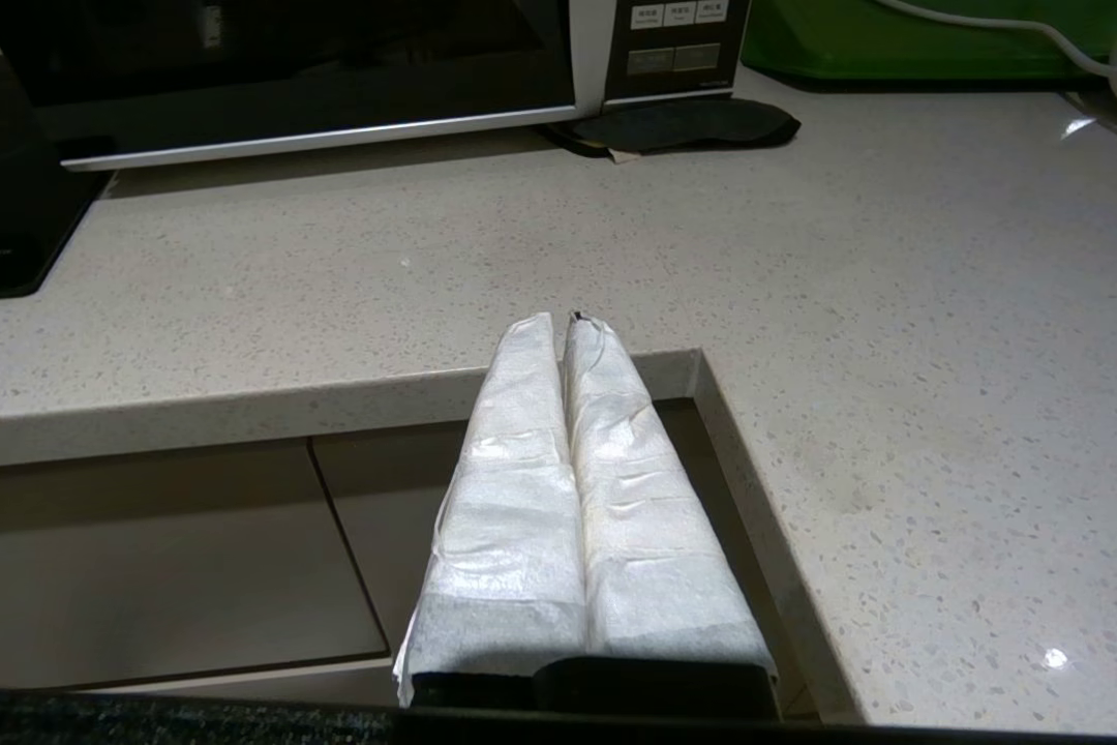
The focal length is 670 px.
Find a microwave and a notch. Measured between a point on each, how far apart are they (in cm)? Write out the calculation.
Microwave: pixel (291, 73), depth: about 41.5 cm
Notch: pixel (705, 374), depth: about 31.9 cm
Offset in the image plane: about 29.7 cm
Depth offset = 41.5 - 31.9 = 9.6 cm
Straight-line distance = sqrt(offset in the image plane^2 + depth offset^2) = sqrt(29.7^2 + 9.6^2) = 31.2 cm
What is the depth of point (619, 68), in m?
0.44
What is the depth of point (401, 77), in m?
0.42
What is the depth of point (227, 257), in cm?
41.4
